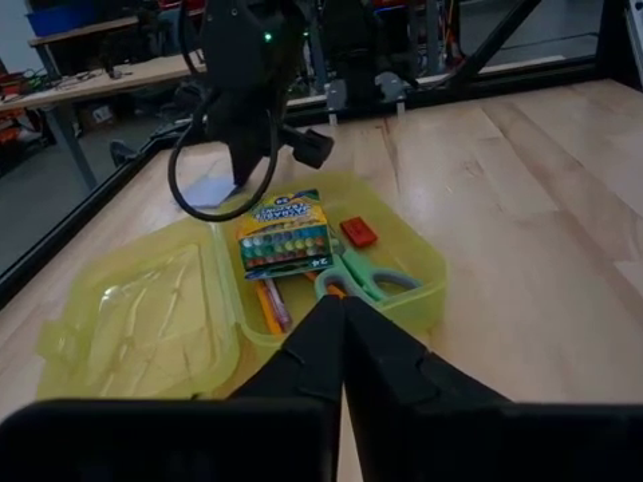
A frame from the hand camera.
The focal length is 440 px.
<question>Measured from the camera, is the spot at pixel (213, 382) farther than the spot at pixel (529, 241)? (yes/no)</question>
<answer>no</answer>
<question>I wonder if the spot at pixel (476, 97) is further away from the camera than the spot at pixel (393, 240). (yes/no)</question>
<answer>yes</answer>
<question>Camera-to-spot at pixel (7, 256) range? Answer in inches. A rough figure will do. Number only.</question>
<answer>108</answer>
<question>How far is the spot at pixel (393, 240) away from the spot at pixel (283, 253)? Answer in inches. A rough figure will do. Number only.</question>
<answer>4</answer>
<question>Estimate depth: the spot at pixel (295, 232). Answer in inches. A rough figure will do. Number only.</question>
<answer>14</answer>
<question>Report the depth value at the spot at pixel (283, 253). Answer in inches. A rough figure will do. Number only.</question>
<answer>14</answer>
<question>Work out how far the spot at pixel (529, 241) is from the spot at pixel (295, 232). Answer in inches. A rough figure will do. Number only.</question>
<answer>7</answer>
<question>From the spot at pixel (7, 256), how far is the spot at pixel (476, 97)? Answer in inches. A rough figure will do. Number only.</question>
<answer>122</answer>
